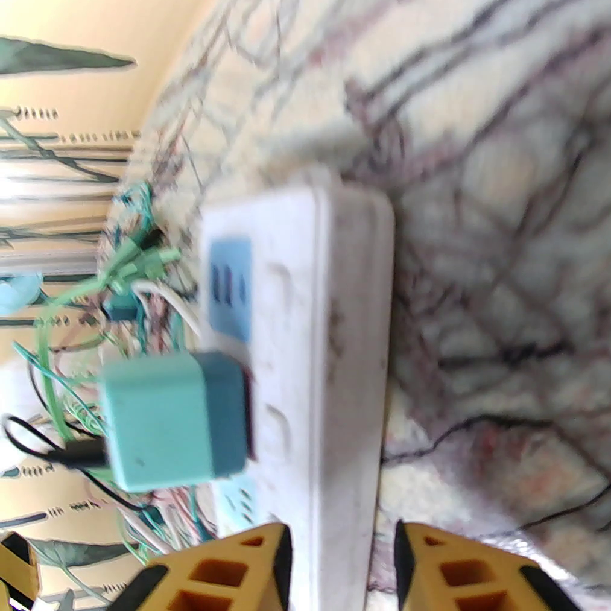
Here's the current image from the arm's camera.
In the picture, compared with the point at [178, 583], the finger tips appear higher.
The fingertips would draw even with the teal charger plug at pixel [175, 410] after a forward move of 2.6 centimeters.
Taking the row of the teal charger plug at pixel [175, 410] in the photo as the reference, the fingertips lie below it.
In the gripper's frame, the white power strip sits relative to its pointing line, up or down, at 4.7 centimeters up.
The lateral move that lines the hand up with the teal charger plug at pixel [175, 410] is 5.4 centimeters left.
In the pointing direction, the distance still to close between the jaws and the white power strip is 4.1 centimeters.
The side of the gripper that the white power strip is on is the left.
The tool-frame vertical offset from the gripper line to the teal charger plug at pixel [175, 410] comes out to 0.6 centimeters up.
